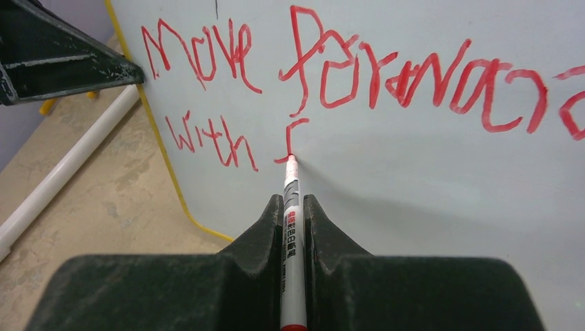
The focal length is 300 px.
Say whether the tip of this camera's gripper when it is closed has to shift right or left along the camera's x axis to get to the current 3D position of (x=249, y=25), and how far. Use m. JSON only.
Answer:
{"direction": "left", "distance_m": 0.027}

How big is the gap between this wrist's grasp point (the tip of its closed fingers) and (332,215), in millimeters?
84

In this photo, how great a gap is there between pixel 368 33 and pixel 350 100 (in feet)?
0.121

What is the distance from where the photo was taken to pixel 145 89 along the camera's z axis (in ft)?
0.832

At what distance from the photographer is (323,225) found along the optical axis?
10.1 centimetres

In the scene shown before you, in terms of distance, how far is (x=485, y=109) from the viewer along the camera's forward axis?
0.465 ft

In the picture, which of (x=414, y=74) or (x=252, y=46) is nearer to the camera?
(x=414, y=74)

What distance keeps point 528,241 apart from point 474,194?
40 mm

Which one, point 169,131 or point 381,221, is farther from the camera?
point 169,131

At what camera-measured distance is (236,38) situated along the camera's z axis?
0.608ft

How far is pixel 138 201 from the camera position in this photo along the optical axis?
0.408 m

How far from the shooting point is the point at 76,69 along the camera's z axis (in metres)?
0.220

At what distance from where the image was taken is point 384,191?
0.194 meters

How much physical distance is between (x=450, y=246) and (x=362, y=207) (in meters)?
0.061

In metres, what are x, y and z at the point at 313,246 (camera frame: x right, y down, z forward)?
(0.004, 0.022, 0.085)

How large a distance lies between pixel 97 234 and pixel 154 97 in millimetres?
253

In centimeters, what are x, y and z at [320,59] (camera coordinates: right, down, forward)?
(1.2, -6.1, 16.7)

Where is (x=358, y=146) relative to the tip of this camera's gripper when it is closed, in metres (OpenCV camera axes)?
(0.039, -0.040, 0.037)

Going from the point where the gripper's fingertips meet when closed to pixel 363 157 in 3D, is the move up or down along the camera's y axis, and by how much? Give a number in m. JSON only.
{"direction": "up", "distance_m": 0.034}

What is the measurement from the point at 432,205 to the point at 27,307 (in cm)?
48.5

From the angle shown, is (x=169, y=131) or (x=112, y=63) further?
(x=169, y=131)

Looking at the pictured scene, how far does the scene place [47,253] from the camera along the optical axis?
1.328 feet

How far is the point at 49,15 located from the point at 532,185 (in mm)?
313

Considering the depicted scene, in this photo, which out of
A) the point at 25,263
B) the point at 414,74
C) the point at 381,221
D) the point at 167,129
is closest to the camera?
the point at 414,74

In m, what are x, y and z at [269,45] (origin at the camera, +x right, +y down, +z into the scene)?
(-0.017, -0.073, 0.177)

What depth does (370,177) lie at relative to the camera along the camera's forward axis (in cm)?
19.3

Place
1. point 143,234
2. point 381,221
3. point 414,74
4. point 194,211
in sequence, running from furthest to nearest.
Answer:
point 143,234
point 194,211
point 381,221
point 414,74
